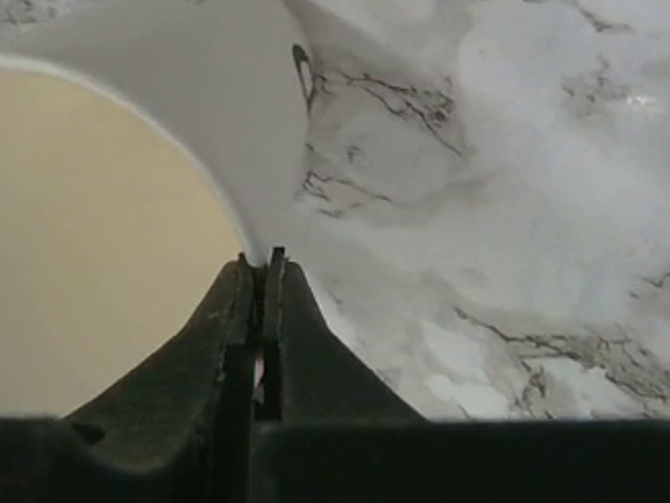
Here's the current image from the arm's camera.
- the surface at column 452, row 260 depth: 248 mm
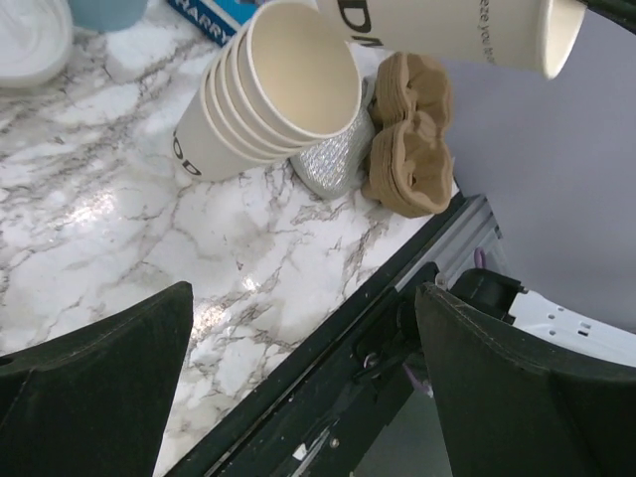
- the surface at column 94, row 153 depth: 321 mm
